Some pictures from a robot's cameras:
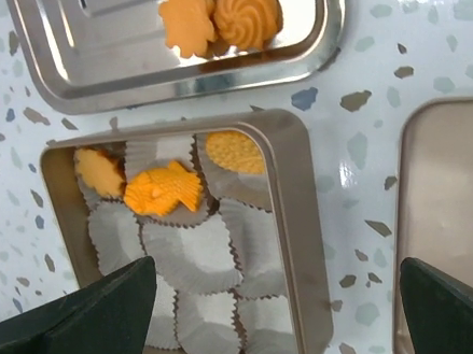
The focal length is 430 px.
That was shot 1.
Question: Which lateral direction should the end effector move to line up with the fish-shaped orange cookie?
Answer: left

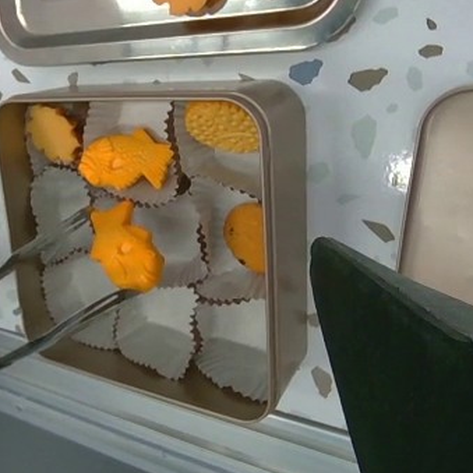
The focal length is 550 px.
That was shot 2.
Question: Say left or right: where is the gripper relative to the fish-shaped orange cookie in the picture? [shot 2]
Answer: right

